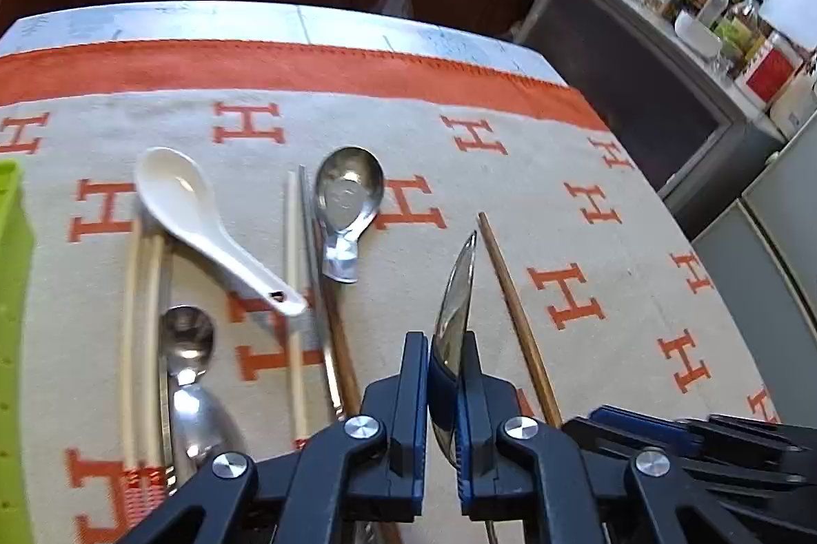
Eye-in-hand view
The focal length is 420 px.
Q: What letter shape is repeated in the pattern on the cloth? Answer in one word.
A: H
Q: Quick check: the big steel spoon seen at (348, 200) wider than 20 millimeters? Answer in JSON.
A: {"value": true}
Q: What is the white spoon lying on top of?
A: The white spoon is lying across some chopsticks on the tablecloth.
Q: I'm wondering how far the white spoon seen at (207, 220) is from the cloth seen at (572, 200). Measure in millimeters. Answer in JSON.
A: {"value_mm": 269}
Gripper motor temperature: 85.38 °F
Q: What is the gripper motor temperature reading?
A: 85.38 °F
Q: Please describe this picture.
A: A dark gripper holds a shiny metal utensil over a table where spoons and chopsticks lie on a patterned cloth.
